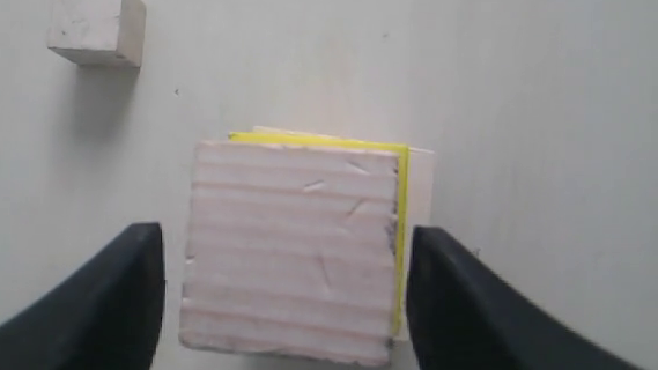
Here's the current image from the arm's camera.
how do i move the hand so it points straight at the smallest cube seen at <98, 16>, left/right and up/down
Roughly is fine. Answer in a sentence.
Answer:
Pointing the fingers straight at the smallest cube seen at <98, 16> calls for a shift of 101mm left and 14mm up.
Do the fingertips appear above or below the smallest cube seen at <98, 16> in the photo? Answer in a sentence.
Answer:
The fingertips appear below the smallest cube seen at <98, 16> in the photo.
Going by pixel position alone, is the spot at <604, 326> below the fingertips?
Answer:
Yes.
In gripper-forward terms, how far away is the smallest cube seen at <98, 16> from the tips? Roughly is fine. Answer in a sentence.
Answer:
Counting only the direction the gripper points, the smallest cube seen at <98, 16> is ahead of the jaw tips by 203mm.
